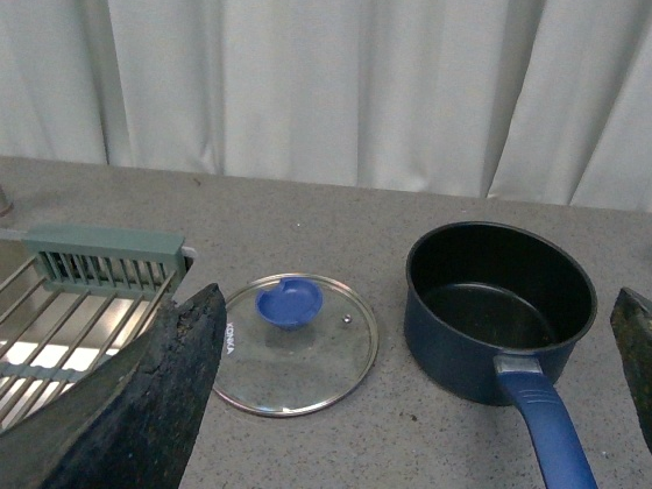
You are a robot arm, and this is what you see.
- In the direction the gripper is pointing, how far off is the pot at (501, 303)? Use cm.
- Roughly 31.1 centimeters ahead of the tips.
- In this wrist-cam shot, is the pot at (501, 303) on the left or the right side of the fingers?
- Right, no doubt.
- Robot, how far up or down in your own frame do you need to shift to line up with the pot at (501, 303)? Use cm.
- The pot at (501, 303) is 26.7 centimeters down.
